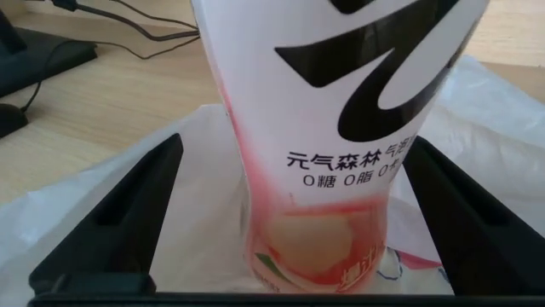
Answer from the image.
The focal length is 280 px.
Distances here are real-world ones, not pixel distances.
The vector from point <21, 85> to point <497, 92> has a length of 45 centimetres.
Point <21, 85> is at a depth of 28 centimetres.
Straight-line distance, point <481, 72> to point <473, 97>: 5 centimetres.
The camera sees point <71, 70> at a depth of 31 centimetres.
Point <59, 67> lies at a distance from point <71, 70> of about 1 centimetre.
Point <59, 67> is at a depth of 30 centimetres.
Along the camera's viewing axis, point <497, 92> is 24 centimetres out.
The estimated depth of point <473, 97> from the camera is 24 centimetres.
